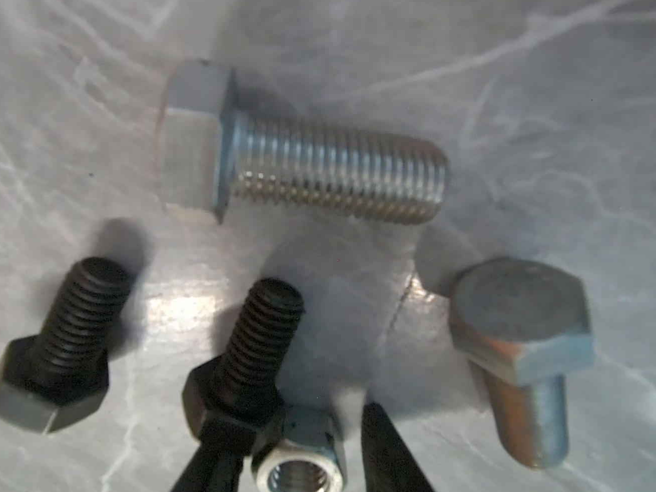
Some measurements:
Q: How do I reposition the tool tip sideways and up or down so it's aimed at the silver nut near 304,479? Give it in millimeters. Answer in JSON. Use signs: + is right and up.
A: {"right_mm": 1, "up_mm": -14}
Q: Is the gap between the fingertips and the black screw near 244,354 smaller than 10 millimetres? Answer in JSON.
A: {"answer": false}
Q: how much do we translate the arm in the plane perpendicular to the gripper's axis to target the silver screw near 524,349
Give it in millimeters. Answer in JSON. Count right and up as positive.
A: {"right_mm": 41, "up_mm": 41}
